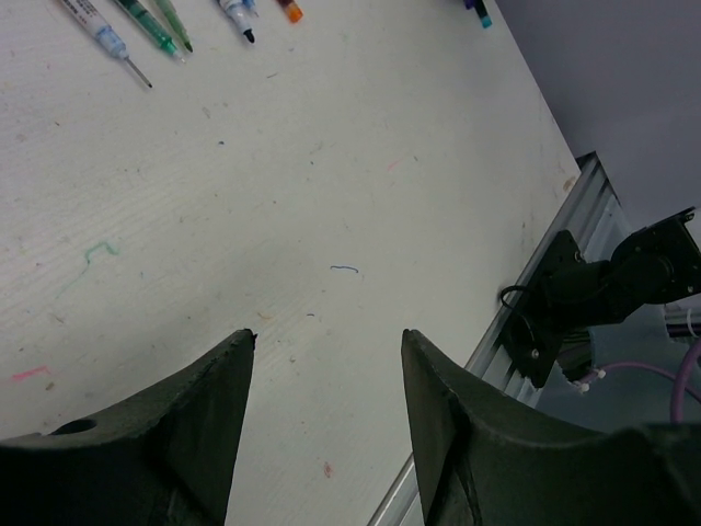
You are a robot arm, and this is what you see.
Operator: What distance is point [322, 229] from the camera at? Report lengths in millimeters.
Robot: I'd say 297mm.
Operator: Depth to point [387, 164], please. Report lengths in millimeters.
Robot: It's roughly 351mm from the lens.
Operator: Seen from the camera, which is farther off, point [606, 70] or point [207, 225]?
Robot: It would be point [606, 70].
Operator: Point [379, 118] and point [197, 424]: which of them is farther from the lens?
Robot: point [379, 118]
